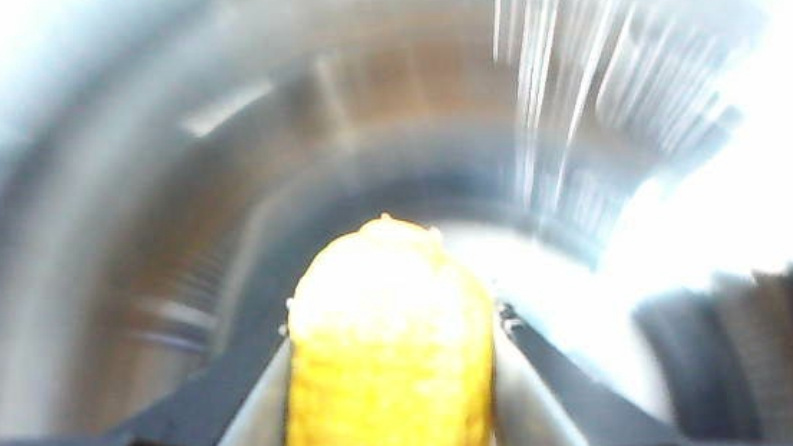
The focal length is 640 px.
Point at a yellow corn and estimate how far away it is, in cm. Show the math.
Location: (390, 319)
Edges: (292, 375), (491, 389)
Apparent size = √((491 − 292)² + (389 − 375)²) = 199 px
Physical size ≈ 3.3 cm
Distance from the camera = focal length × physical size ÷ apparent size = 640 × 3.3 ÷ 199 = 10.6 cm
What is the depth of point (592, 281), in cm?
21.7
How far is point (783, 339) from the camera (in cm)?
17.3
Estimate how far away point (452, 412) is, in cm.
10.2
